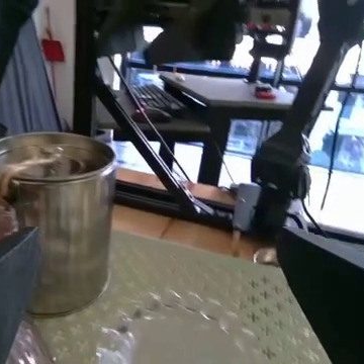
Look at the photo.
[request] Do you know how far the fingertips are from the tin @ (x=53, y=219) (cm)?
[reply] 7.8 centimeters
